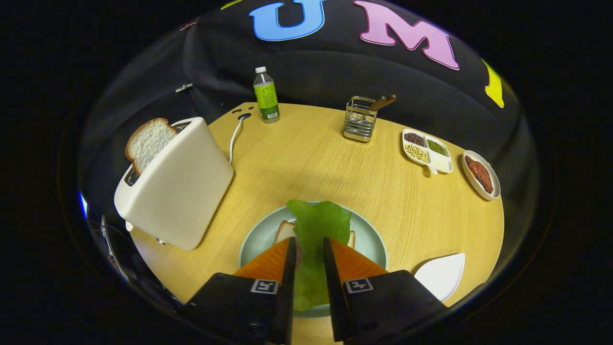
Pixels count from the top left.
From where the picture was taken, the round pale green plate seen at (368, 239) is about 203 mm away.
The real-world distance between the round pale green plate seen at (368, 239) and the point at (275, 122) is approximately 459 mm.
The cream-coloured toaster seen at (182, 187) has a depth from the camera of 165 mm.
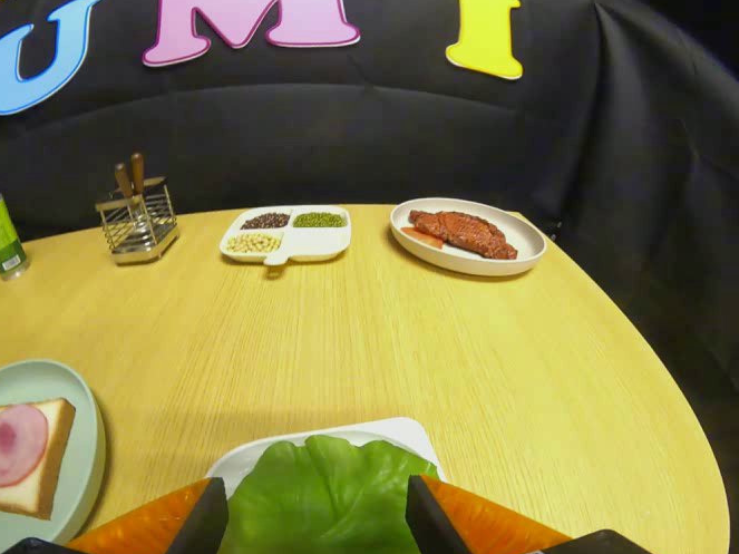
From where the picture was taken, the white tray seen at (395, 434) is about 199 mm away.
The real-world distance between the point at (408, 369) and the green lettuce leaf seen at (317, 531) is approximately 155 mm.
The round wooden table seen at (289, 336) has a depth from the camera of 298 mm.
